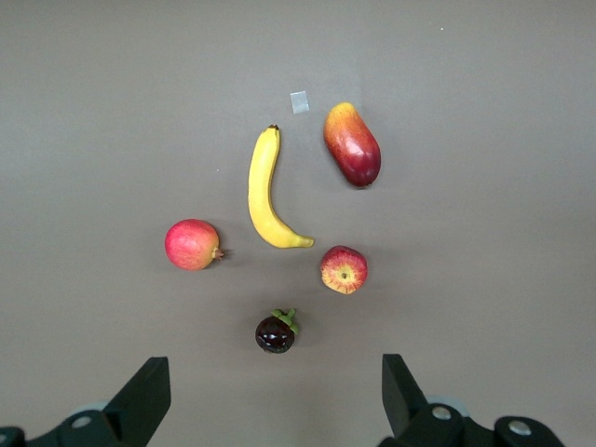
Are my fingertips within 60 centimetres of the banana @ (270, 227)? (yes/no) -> Yes.
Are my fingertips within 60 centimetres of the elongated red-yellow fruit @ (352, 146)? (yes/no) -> Yes.
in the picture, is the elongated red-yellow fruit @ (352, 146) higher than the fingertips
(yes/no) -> Yes.
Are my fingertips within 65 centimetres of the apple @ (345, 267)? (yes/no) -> Yes.
